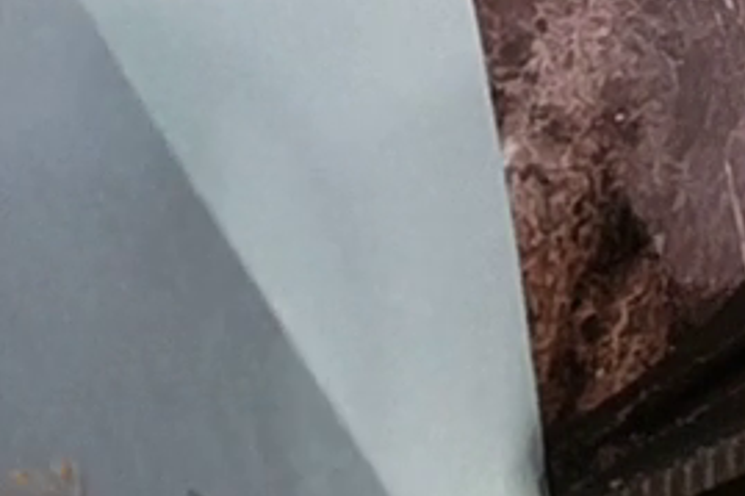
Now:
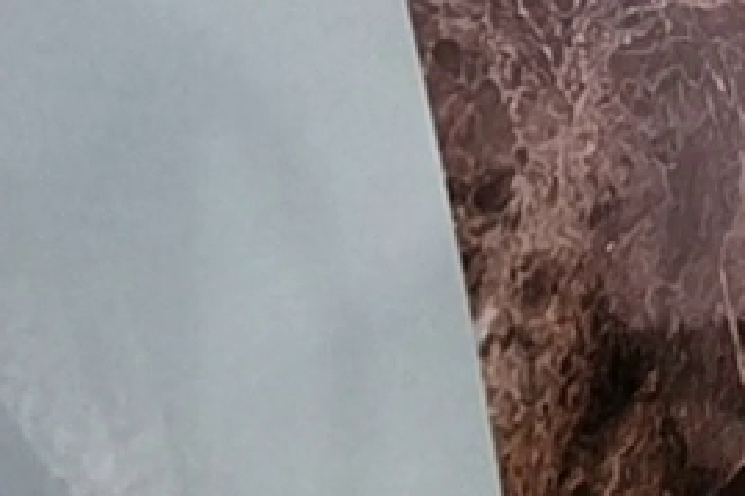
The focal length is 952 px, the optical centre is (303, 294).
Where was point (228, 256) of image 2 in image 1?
[297, 55]
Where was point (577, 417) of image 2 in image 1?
[588, 255]
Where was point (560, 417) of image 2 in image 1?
[573, 251]
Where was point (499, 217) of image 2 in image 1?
[521, 71]
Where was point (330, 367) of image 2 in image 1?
[376, 158]
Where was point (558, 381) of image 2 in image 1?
[571, 219]
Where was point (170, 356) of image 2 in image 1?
[248, 122]
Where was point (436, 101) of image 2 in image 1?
out of view
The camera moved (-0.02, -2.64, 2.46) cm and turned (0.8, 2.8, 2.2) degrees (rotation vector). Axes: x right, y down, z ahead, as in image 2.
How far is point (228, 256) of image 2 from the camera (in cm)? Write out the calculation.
In image 1: (297, 55)
Lens distortion: small
Without the rotation = (297, 55) rotated by (-0.8, -2.8, -2.2) degrees = (242, 70)
Disparity in y = 70 − 256 = -186 px
Pixels from centre = 70 − 294 = -224 px
Depth = (focal length × move down − pixels from centre × move ahead) ÷ disparity = (952 × (-2.64) − (-224) × 2.46) ÷ (-186) = (-2513.28 − (-551.04)) ÷ (-186) = -1962.24 ÷ (-186) = 10.5 cm
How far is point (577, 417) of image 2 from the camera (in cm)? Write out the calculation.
In image 1: (588, 255)
Lens distortion: too large to triangulate
Depth by eye ≈ 14.8 cm
